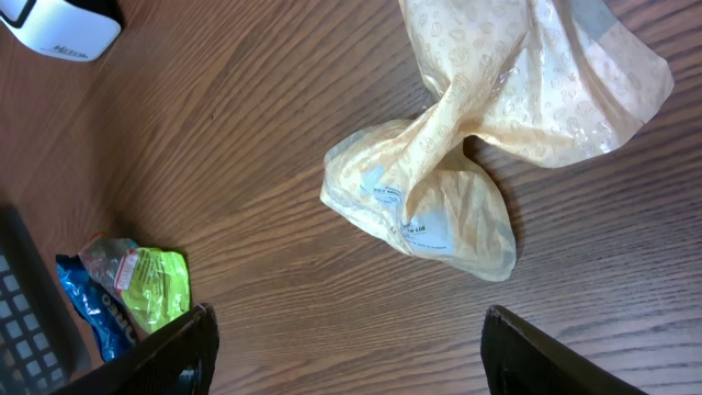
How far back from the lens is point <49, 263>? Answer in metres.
Its depth is about 0.625 m.

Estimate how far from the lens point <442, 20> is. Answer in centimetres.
Somewhere near 15.1 cm.

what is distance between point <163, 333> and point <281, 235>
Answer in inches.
Straight line: 9.8 in.

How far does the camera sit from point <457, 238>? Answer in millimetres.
It's about 194 mm away.

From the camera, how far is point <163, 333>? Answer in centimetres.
Roughly 7.6 cm from the viewpoint.

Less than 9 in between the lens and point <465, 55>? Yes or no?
Yes

